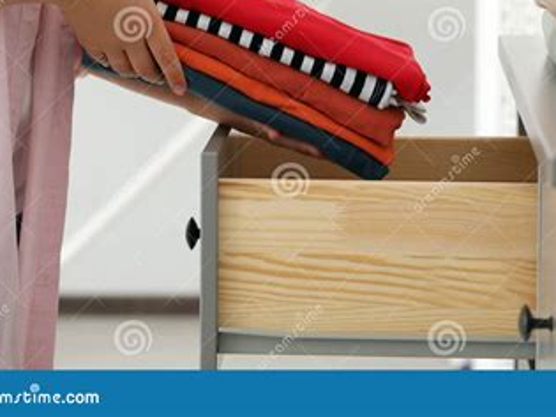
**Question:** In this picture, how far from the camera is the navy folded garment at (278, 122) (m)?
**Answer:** around 2.14 meters

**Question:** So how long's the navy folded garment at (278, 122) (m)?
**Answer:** around 0.33 meters

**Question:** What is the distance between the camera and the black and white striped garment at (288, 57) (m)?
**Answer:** around 2.12 meters

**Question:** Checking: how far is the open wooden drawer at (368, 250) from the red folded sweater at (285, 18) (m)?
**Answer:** around 0.25 meters

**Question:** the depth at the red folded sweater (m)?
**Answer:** around 2.12 meters

